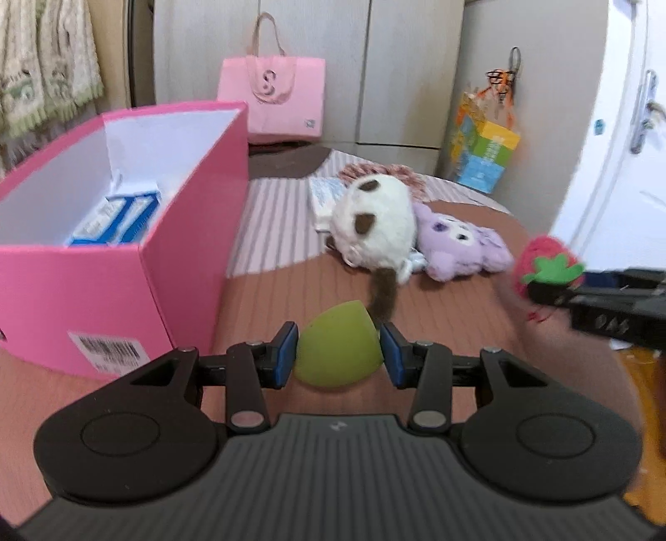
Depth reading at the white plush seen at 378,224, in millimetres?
Roughly 236 mm from the viewpoint.
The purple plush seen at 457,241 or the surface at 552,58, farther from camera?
The surface at 552,58 is farther.
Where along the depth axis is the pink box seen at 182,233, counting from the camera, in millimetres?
The depth is 139 mm.
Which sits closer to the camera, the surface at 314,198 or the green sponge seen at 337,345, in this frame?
Pretty sure it's the green sponge seen at 337,345.
